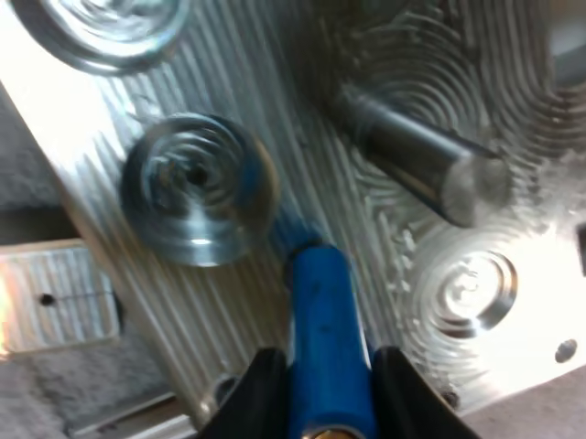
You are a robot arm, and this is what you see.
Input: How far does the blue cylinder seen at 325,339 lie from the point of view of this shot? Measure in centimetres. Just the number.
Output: 10.4
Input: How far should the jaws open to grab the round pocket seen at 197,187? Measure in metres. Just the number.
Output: 0.040
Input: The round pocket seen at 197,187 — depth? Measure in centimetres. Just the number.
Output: 15.0
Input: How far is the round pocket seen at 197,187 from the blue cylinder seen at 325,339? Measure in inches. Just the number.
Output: 2.5
